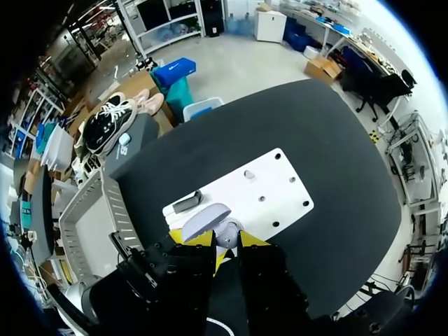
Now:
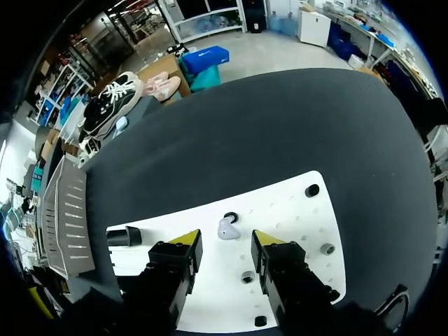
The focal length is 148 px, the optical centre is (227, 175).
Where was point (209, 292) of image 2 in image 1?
[245, 215]
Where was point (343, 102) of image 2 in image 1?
[290, 108]
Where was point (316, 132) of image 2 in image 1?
[275, 129]
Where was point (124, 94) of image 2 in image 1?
[122, 113]
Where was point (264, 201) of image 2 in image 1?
[258, 164]
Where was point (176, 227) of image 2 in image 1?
[219, 186]
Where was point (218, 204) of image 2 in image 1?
[238, 170]
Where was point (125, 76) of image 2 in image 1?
[117, 97]
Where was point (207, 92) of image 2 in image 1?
[212, 113]
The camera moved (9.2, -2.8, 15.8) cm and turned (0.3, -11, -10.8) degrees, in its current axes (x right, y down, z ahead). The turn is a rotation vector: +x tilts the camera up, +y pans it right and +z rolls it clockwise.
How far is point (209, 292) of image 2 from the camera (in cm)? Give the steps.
In image 1: (245, 215)
Lens distortion: too large to triangulate
Estimated depth ≈ 11.6 cm
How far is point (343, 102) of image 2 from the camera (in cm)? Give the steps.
In image 1: (290, 108)
Lens distortion: too large to triangulate
Estimated depth ≈ 15.6 cm
